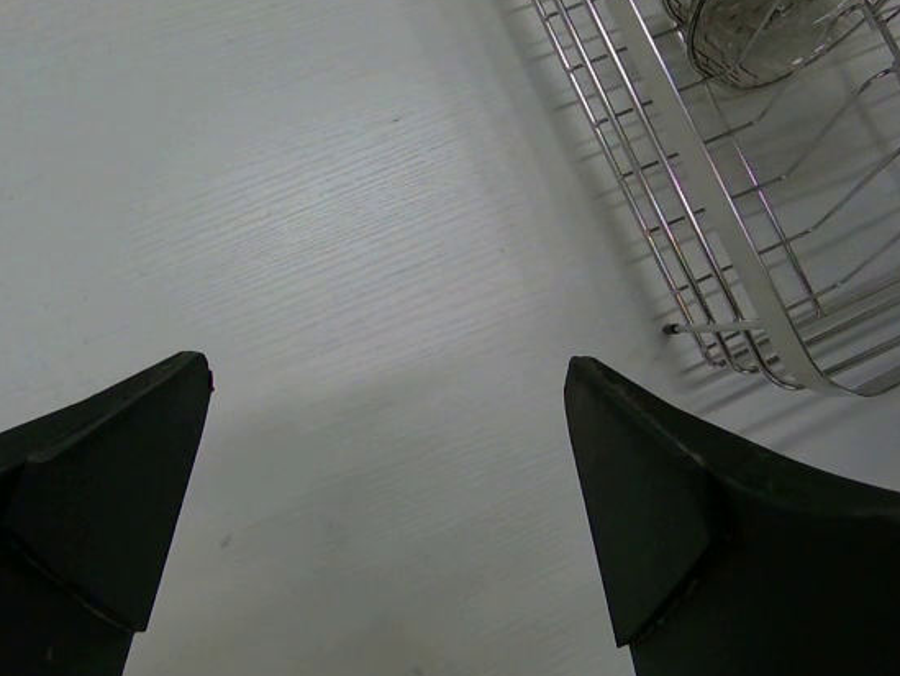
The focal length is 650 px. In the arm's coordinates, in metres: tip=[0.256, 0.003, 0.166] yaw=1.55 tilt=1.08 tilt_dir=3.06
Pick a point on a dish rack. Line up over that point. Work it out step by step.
Dish rack: at (784, 200)
Where the gripper would land: (359, 396)
Offset right in the picture: about 0.224 m
Offset up in the picture: about 0.103 m
Picture right, in the arm's axes = (cos(yaw), sin(yaw)) = (cos(1.55), sin(1.55)) = (0.021, 1.000)
Picture up, in the arm's axes = (-sin(yaw), cos(yaw)) = (-1.000, 0.021)
Move = offset right * picture right + offset up * picture up = 0.224 * (0.021, 1.000) + 0.103 * (-1.000, 0.021) = (-0.098, 0.226) m
Target = tip + move = (0.256, 0.003) + (-0.098, 0.226) = (0.158, 0.229) m
Length of the move = sqrt((-0.098)^2 + 0.226^2) = 0.246 m
Lined up to begin with (within 0.02 m)? 0.246 >= 0.02, so no
